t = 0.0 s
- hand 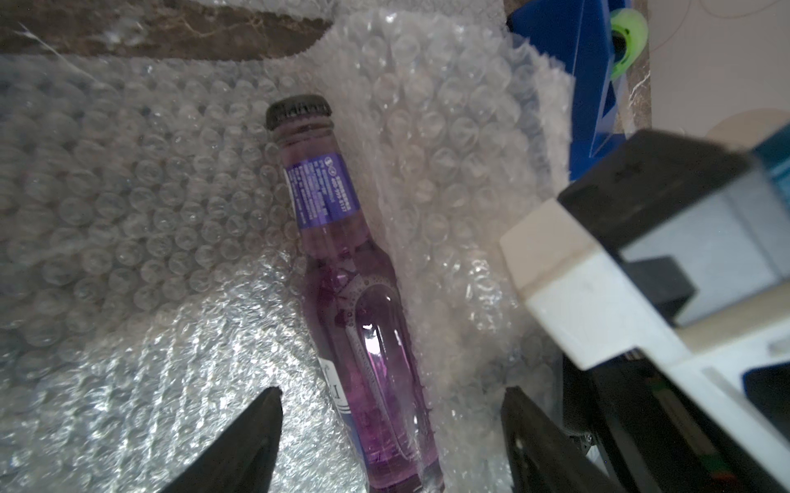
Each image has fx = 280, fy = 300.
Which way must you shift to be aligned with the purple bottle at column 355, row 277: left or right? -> Left.
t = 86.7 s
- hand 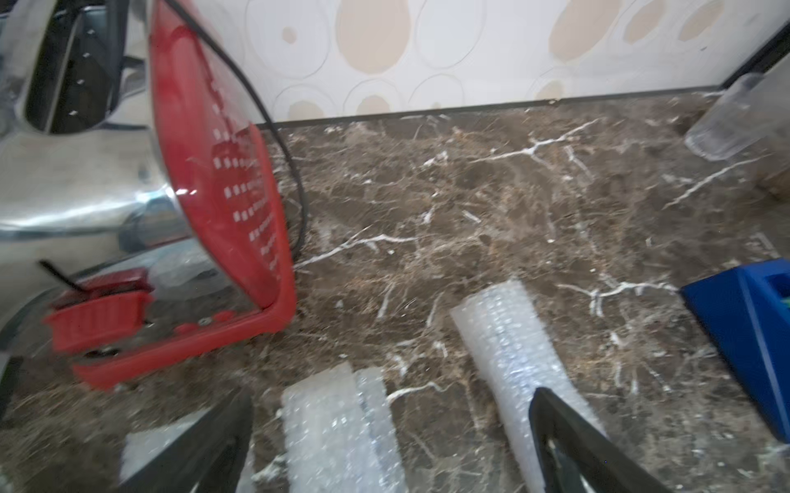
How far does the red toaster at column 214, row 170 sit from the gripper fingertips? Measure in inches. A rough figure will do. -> ~6 inches.
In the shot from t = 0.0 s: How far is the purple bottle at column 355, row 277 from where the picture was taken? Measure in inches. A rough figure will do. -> ~5 inches.
